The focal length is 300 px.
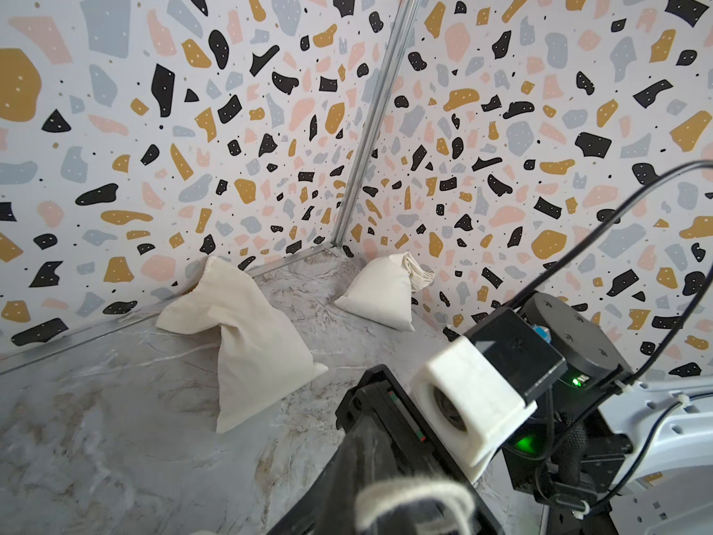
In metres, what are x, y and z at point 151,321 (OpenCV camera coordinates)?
(-0.354, 0.088, 0.531)

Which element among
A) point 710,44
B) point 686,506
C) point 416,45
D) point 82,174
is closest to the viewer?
point 686,506

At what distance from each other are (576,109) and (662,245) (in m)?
0.281

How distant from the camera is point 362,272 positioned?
2.341 feet

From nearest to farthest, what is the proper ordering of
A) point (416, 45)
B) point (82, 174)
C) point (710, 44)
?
point (82, 174), point (710, 44), point (416, 45)

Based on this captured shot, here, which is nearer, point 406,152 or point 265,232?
point 265,232

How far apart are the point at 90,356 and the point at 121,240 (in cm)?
16.8

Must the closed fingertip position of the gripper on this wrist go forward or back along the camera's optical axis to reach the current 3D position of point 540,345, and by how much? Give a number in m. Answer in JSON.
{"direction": "forward", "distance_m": 0.024}

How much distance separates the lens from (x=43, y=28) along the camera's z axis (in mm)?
313

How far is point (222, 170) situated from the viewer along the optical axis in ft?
1.771

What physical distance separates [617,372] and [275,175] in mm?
614

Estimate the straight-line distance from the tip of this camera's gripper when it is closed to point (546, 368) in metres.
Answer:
0.074

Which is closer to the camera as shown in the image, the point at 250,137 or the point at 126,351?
the point at 126,351

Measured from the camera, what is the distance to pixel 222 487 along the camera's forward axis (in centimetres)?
39.0

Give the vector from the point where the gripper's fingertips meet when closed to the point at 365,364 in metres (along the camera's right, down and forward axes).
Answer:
(0.016, 0.136, 0.520)

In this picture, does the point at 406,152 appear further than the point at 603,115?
Yes

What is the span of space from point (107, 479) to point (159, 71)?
47.5 centimetres

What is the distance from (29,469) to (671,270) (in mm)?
998

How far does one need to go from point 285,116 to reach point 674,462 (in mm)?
658

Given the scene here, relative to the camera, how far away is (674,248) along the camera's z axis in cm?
52.4

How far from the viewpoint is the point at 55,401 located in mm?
402

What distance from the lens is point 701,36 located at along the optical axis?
0.450 meters

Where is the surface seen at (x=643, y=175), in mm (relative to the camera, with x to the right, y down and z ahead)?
(514, -153, 523)

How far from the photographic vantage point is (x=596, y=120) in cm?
53.9

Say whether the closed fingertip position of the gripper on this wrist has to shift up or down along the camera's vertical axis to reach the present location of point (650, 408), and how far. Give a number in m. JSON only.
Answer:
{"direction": "down", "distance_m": 0.046}

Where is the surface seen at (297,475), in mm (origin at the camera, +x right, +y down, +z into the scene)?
(-85, 282, 427)

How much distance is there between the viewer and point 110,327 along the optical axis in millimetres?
504
